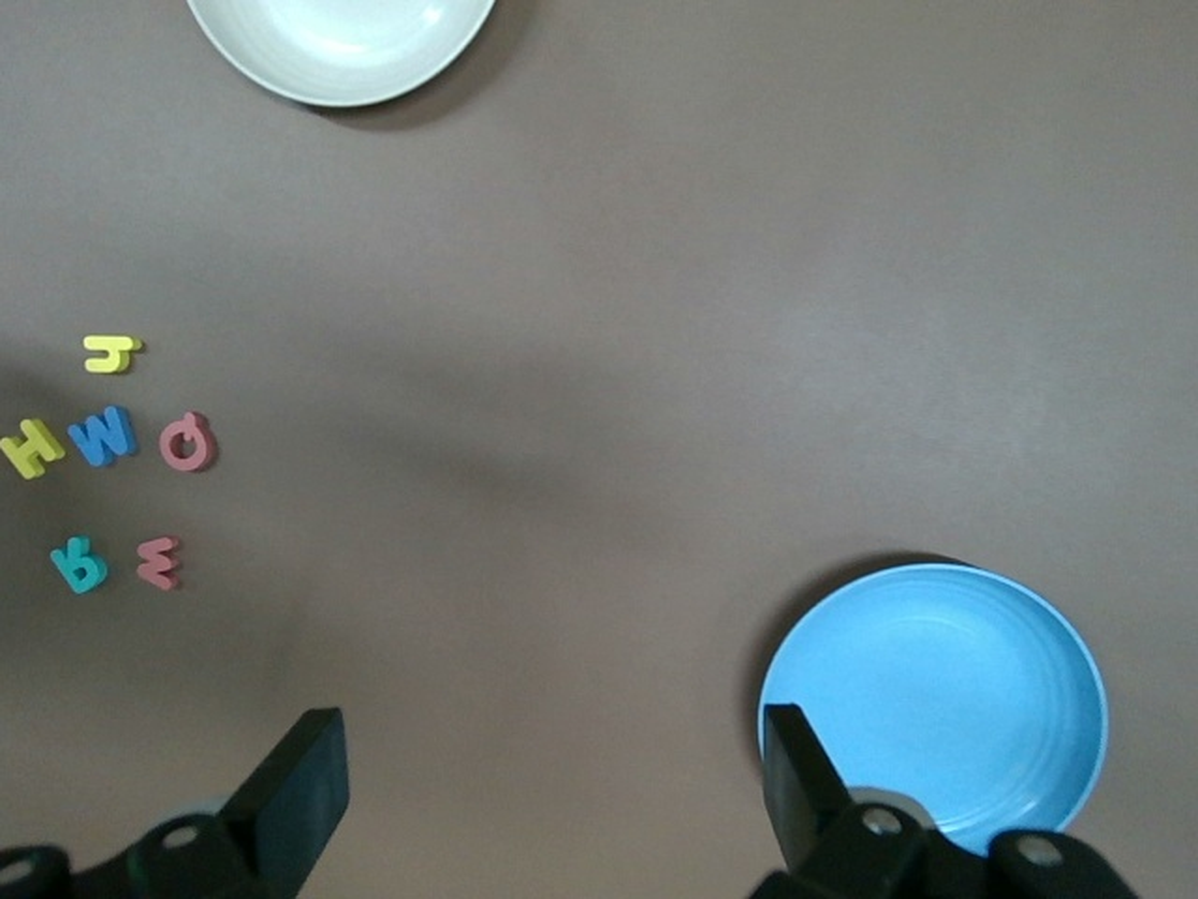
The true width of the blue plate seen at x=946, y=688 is 7.4 inches.
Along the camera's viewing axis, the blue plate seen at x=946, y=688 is 17.2 inches out.
